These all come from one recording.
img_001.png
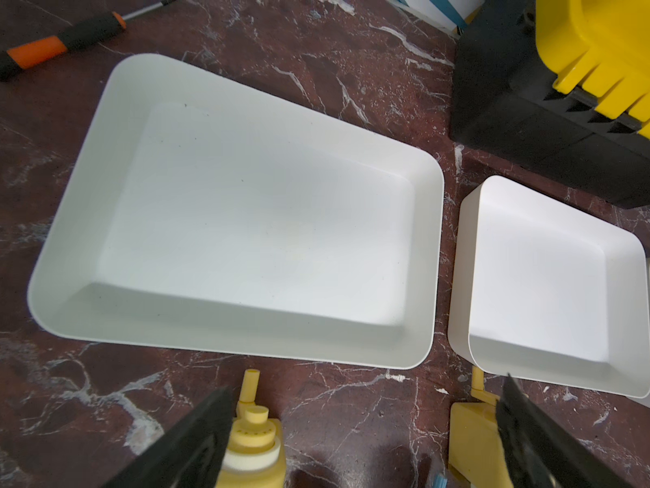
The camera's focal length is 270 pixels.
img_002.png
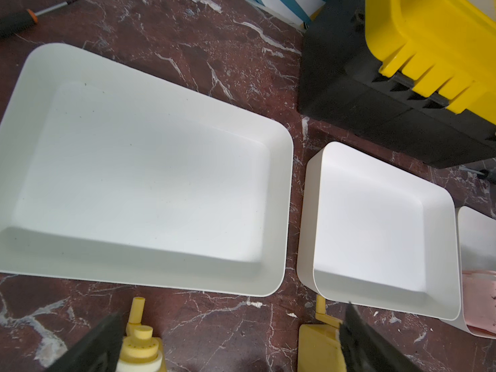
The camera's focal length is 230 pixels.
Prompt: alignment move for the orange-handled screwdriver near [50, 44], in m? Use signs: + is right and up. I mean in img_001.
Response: [-0.233, 0.120]

